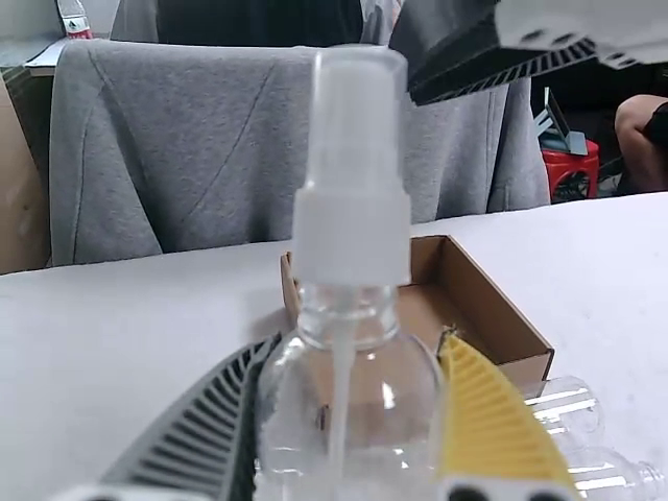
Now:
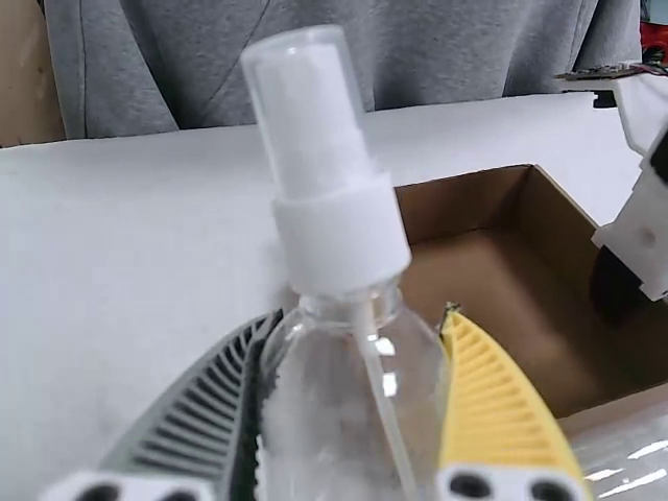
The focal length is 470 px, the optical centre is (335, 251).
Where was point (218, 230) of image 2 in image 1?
[195, 325]
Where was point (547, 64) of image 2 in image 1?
[469, 177]
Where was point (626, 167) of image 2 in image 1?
[542, 258]
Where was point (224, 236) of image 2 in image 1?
[201, 330]
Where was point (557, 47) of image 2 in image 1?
[475, 165]
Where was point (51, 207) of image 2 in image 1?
[42, 312]
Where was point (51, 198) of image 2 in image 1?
[42, 304]
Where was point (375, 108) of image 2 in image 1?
hidden
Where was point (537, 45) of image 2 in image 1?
[458, 164]
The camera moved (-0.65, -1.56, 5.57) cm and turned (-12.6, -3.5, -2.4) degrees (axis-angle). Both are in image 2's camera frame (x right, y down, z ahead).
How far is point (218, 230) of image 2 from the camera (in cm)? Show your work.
Same point in image 1: (195, 325)
Lens distortion: small
With the camera's turn undone = (195, 325) rotated by (12.6, 3.5, 2.4) degrees = (226, 215)
Parallax in y = 215 - 230 = -15 px
Pixels from centre = 215 - 251 = -36 px
Depth = (focal length * move down - pixels from centre * move ahead) / parallax = (470 * (-1.56) - (-36) * 5.57) / (-15) = (-733.2 - (-200.52)) / (-15) = -532.68 / (-15) = 35.5 cm
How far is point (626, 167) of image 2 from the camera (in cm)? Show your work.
Same point in image 1: (542, 258)
Lens distortion: small
With the camera's turn undone = (542, 258) rotated by (12.6, 3.5, 2.4) degrees = (584, 162)
Parallax in x = 584 - 626 = -42 px
Pixels from centre = 584 - 335 = 249 px
Depth = (focal length * move right - pixels from centre * move ahead) / parallax = (470 * (-0.65) - 249 * 5.57) / (-42) = (-305.5 - 1386.93) / (-42) = -1692.43 / (-42) = 40.3 cm
